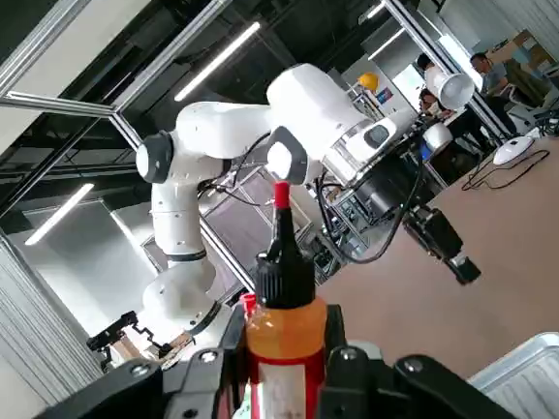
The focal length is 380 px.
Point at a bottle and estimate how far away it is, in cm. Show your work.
Location: (285, 327)
Edge pixels: (257, 300), (322, 300)
Span in the image = 322 - 257 = 65 px
Real span ~ 2.3 cm
Depth = focal length * real span / span in the image = 380 * 2.3 / 65 = 13.4 cm
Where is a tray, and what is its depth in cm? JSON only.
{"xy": [545, 379], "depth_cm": 40.2}
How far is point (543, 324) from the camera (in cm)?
47.8
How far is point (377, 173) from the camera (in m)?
0.450
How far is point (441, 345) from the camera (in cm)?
59.8
